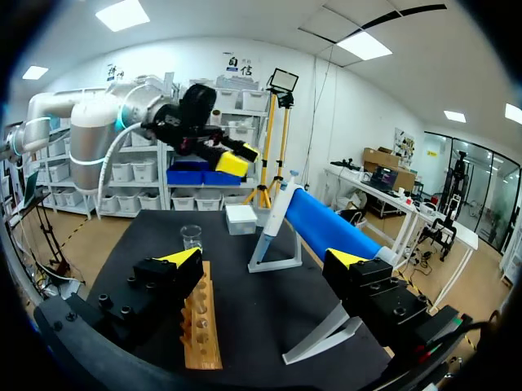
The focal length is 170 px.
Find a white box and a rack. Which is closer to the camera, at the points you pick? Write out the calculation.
White box: at (242, 218), depth ≈ 62.3 cm
Rack: at (200, 327), depth ≈ 19.8 cm
Compare the depths: 19.8 < 62.3
Closer: rack
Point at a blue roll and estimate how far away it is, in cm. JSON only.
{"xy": [330, 229], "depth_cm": 23.1}
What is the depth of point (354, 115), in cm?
262.5
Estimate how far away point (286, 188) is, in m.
0.337
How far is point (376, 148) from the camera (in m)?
2.991
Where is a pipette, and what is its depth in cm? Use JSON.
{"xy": [275, 215], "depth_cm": 35.0}
